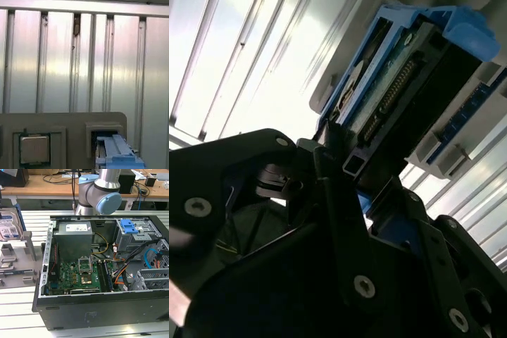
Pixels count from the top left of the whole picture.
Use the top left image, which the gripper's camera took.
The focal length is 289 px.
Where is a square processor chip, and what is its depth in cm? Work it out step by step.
Pixel: (34, 148)
Edge pixels: (34, 134), (34, 164)
Size in the image = 164 − 134 = 30 px
Actual size ≈ 3.4 cm
Depth = focal length × actual size ÷ size in the image = 289 × 3.4 ÷ 30 = 32.8 cm
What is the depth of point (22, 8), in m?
0.349
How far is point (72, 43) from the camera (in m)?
0.352
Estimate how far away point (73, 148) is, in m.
0.336
